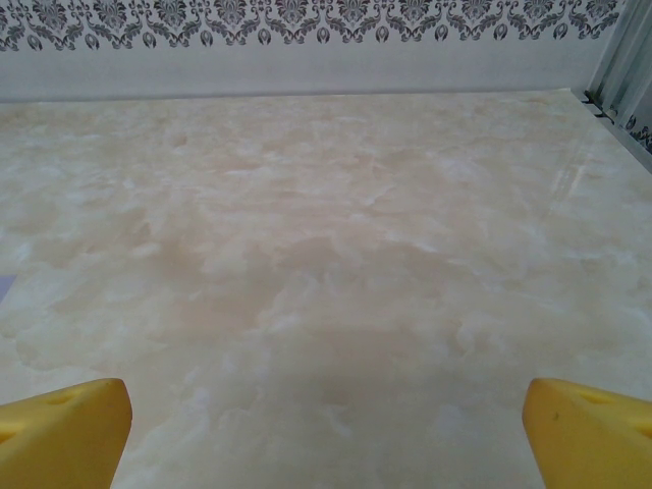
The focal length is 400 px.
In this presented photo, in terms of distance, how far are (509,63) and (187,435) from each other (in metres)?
0.455

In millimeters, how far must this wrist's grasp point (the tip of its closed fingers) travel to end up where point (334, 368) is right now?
103

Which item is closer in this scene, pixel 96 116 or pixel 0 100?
pixel 96 116

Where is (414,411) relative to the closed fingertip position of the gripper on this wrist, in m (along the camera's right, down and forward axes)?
(0.039, 0.037, 0.085)

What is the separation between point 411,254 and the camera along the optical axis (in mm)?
247

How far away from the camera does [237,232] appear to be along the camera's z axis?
26.3 centimetres

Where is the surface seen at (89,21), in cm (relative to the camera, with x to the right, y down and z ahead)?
(-23.8, -22.7, 39.7)

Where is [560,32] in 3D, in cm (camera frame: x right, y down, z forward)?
(24.0, -22.2, 40.5)

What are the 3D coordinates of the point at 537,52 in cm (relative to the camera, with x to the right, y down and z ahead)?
(22.3, -20.7, 41.8)

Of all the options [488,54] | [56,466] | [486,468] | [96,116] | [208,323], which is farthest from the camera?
[488,54]

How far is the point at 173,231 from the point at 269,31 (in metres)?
0.256

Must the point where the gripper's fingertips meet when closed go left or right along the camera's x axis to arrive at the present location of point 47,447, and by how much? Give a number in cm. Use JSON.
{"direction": "left", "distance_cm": 4.8}

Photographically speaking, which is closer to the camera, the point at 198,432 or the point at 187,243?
the point at 198,432

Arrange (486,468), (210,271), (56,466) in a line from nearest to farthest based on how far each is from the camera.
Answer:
1. (56,466)
2. (486,468)
3. (210,271)

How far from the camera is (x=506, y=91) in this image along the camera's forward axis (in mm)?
438

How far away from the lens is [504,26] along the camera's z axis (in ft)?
1.319

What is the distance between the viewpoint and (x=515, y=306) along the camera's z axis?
0.218 m

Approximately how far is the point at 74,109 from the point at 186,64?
120 mm

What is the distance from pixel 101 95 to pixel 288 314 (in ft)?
1.248

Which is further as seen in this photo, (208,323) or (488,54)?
(488,54)

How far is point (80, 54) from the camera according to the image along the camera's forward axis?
1.370ft

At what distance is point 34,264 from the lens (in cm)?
24.6

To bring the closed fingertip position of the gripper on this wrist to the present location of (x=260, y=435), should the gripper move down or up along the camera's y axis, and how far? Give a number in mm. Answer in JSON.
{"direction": "down", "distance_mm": 45}

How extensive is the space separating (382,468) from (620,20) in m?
0.480

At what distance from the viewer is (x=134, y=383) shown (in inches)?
7.48

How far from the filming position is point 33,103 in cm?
40.6

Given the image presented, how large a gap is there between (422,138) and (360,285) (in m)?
0.173
